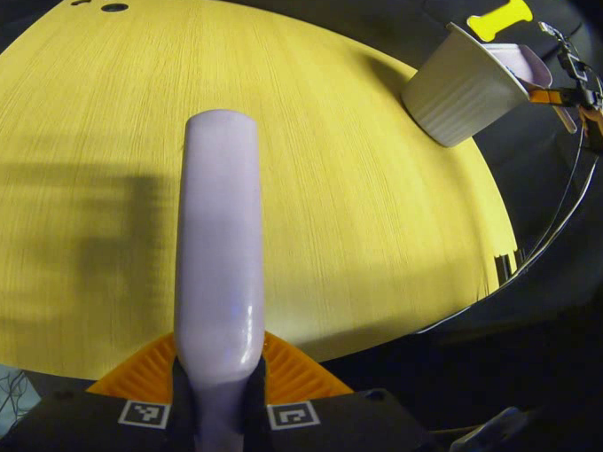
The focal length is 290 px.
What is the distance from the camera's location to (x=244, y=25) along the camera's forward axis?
38.5cm

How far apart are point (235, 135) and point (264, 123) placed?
20.4 cm

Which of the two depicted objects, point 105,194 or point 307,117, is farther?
point 307,117

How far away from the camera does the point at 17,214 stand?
0.14m

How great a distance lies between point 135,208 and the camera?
198 mm

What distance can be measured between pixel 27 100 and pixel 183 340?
1.042 ft

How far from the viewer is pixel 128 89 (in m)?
0.23

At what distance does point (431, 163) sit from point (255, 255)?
18.08 inches

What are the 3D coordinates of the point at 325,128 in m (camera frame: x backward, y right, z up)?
(-0.352, 0.038, 0.142)

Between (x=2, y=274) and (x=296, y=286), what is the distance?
0.25 metres

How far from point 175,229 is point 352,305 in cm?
18.7

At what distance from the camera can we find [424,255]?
14.07 inches

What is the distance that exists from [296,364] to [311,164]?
0.25 meters

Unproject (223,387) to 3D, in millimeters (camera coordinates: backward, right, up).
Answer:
(-87, -23, -69)

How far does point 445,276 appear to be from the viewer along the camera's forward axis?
1.221 ft

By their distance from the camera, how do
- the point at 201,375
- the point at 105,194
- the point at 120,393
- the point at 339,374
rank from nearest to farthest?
the point at 120,393 < the point at 201,375 < the point at 105,194 < the point at 339,374

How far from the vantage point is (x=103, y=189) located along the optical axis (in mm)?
188

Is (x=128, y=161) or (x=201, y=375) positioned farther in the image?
(x=128, y=161)

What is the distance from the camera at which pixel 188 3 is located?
34.9cm

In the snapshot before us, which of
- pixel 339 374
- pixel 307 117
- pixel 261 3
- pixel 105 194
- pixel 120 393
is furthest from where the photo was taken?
pixel 261 3

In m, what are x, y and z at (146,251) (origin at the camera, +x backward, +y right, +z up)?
(-0.192, -0.116, -0.024)

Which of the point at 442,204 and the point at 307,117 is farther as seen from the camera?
the point at 442,204

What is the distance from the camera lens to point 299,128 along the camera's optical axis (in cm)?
32.7
